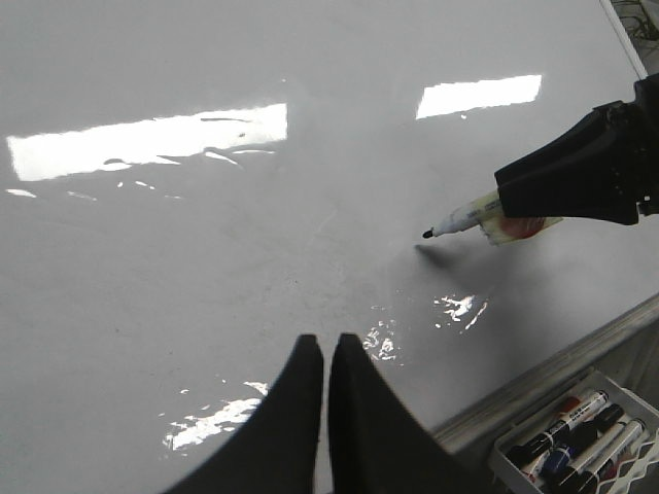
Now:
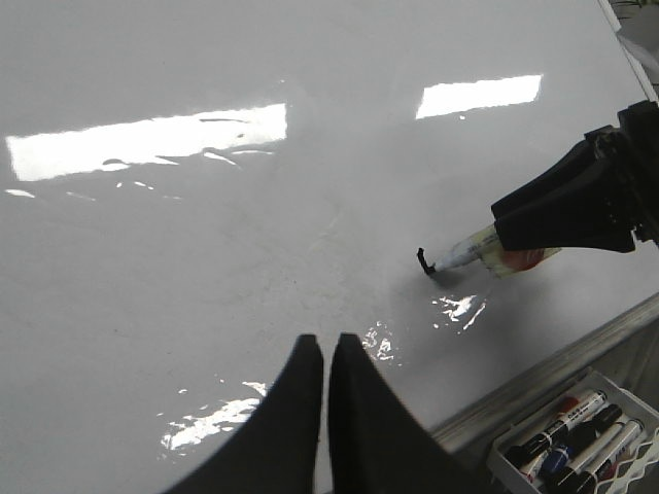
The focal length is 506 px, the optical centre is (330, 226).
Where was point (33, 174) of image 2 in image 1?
[34, 174]
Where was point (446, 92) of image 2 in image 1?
[447, 90]
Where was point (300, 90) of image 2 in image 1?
[301, 89]
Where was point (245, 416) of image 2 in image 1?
[246, 416]
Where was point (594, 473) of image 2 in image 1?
[596, 473]
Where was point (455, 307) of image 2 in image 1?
[457, 306]
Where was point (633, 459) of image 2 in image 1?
[635, 459]
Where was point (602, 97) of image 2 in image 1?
[603, 96]
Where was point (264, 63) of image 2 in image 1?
[265, 62]
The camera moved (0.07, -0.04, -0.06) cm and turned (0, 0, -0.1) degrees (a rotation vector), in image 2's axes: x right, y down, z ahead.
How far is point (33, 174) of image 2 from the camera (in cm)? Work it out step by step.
Same point in image 1: (34, 174)
Lens distortion: small
Without the rotation = (34, 174) rotated by (0, 0, 0.1) degrees = (34, 173)
Shift in x = 34 - 33 = 1 px, too small to triangulate
Estimated depth: about 24.3 cm
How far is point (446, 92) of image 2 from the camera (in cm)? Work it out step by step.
Same point in image 1: (447, 90)
Lens distortion: small
Without the rotation = (447, 90) rotated by (0, 0, 0.1) degrees = (447, 90)
Shift in y = 90 - 92 = -2 px, too small to triangulate
Estimated depth: about 41.4 cm
